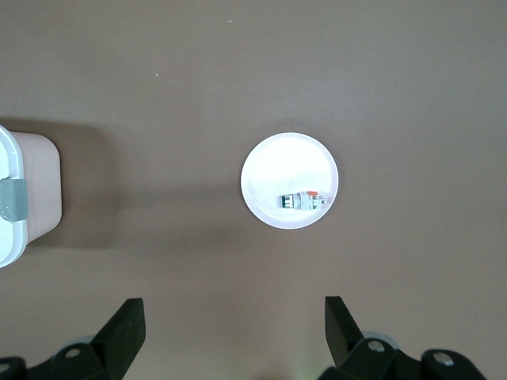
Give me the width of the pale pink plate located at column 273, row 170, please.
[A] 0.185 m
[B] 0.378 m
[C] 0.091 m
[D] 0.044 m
A

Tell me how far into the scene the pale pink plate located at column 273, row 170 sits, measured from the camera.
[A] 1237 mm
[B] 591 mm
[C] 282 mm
B

